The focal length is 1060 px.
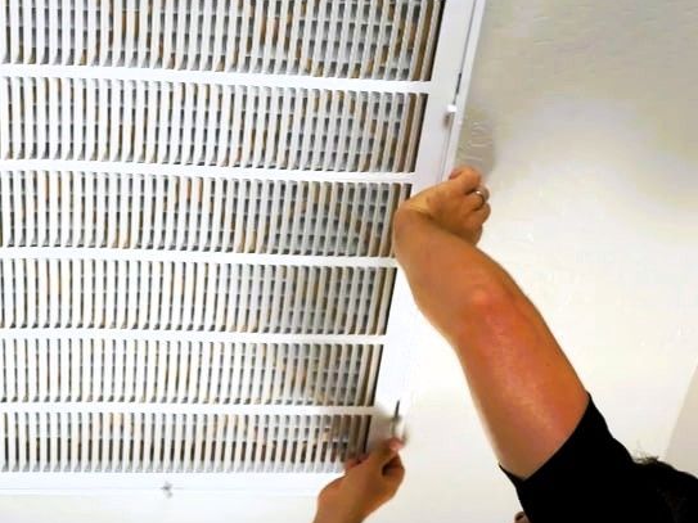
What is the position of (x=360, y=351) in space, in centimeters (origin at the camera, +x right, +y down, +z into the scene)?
(2, 13, 150)

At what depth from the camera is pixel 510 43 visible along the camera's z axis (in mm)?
1330

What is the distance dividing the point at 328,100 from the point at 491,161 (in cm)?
24

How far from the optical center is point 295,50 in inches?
50.3

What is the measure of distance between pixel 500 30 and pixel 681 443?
0.73m

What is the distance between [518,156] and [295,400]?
18.2 inches

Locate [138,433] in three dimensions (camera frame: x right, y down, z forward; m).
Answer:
(-0.30, 0.25, 1.52)

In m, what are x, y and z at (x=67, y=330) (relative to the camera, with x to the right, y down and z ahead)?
(-0.38, 0.09, 1.41)

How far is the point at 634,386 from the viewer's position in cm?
163

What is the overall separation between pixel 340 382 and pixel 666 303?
1.58 ft

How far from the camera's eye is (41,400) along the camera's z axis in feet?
4.79

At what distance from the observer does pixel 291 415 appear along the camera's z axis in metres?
1.53

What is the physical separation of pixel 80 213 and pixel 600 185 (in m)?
0.69

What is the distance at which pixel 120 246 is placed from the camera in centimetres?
136

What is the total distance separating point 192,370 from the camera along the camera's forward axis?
1.48 m

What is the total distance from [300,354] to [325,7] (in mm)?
487

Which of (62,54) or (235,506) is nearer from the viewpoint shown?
(62,54)

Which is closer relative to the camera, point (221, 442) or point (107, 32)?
point (107, 32)

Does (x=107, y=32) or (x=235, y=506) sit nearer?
(x=107, y=32)

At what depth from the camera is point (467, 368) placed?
1.09 meters

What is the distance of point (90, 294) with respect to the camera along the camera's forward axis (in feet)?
4.58
